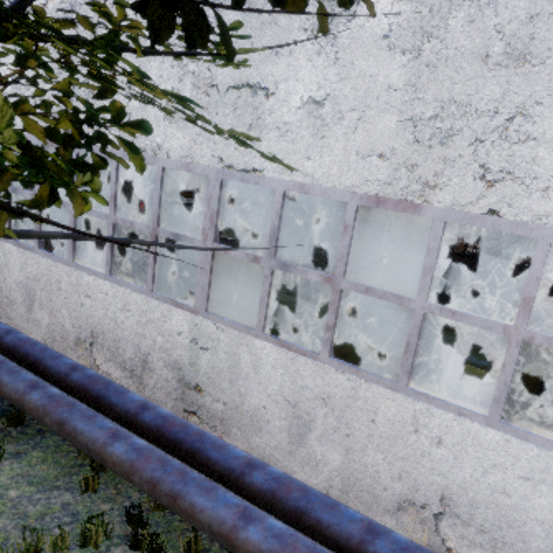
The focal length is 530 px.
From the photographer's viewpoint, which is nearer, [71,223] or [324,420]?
[324,420]

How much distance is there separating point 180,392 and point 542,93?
24.2ft

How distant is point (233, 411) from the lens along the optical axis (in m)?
8.94

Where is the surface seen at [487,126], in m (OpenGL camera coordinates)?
(2.47, 1.71, -6.22)

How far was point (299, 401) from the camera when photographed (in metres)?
8.03

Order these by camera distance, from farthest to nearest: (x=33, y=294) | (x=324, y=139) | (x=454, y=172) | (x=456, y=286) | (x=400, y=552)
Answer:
(x=456, y=286)
(x=33, y=294)
(x=324, y=139)
(x=454, y=172)
(x=400, y=552)

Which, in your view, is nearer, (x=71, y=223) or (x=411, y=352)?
(x=411, y=352)

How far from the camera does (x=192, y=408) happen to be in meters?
9.60

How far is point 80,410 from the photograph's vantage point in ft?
27.2

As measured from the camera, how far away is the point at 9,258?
44.3 feet

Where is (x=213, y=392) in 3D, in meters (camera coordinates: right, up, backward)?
(-1.07, -2.06, -9.24)

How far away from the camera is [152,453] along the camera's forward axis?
725 cm

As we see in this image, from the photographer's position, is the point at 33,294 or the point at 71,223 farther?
the point at 33,294

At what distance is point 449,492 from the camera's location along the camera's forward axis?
6.44 meters

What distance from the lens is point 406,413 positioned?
6.85m

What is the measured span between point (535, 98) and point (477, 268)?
12277 millimetres

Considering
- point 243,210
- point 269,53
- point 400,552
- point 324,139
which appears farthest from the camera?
point 243,210

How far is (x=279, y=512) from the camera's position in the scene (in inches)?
264

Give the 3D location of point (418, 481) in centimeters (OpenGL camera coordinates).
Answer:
(194, -280, -673)

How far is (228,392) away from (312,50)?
5.36 metres

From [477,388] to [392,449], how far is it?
159 centimetres

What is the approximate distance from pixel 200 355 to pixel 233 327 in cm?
96

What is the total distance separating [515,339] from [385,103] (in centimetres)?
343
